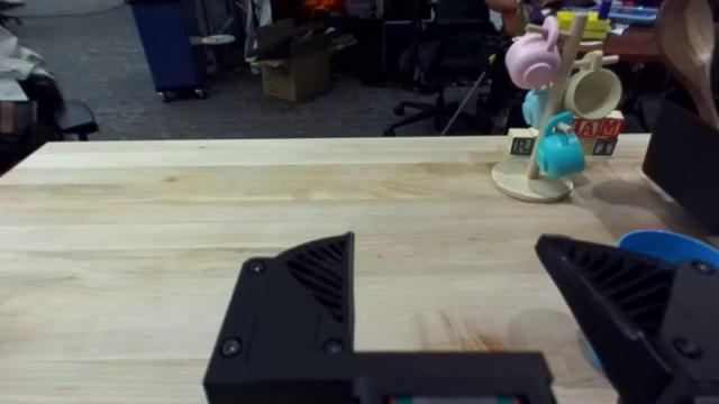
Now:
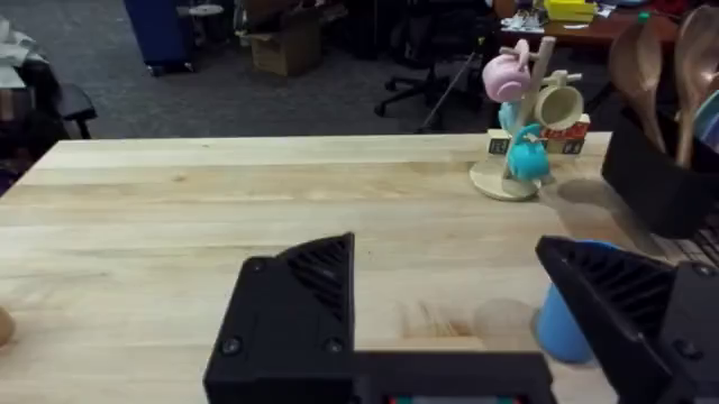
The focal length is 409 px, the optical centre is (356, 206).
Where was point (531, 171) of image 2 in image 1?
[564, 165]
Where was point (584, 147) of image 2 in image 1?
[617, 149]
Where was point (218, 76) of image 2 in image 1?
[228, 102]
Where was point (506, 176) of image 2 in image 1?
[532, 176]
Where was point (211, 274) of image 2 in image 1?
[195, 279]
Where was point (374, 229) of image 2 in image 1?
[386, 231]
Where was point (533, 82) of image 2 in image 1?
[563, 65]
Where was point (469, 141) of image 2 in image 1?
[488, 143]
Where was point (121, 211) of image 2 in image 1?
[102, 211]
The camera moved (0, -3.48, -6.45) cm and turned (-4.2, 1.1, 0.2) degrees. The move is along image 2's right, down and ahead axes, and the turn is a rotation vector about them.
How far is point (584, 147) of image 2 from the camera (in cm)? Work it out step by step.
Same point in image 1: (617, 149)
Lens distortion: small
Without the rotation = (617, 149) rotated by (4.2, -1.1, -0.2) degrees = (609, 118)
Disparity in y = 118 − 147 = -29 px
Pixels from centre = 118 − 206 = -88 px
Depth = (focal length × move down − pixels from centre × move ahead) ÷ disparity = (409 × (-3.48) − (-88) × (-6.45)) ÷ (-29) = (-1423.32 − 567.6) ÷ (-29) = -1990.92 ÷ (-29) = 68.7 cm
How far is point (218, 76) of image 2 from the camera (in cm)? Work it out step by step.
Same point in image 1: (228, 102)
Lens distortion: small
Without the rotation = (228, 102) rotated by (4.2, -1.1, -0.2) degrees = (216, 69)
Disparity in y = 69 − 76 = -7 px, too small to triangulate
Depth ≈ 322.7 cm
